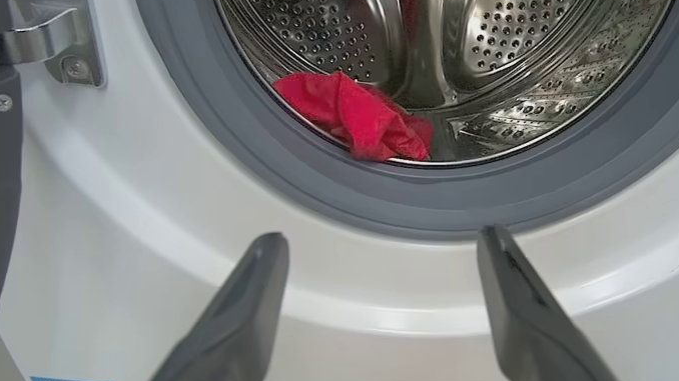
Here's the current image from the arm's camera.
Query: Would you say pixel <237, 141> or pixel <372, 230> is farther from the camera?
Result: pixel <372, 230>
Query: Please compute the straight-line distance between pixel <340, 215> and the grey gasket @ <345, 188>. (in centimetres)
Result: around 1.8 centimetres
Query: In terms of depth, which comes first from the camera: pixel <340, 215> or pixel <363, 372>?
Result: pixel <340, 215>
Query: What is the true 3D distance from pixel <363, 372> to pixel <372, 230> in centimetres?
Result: around 13.5 centimetres
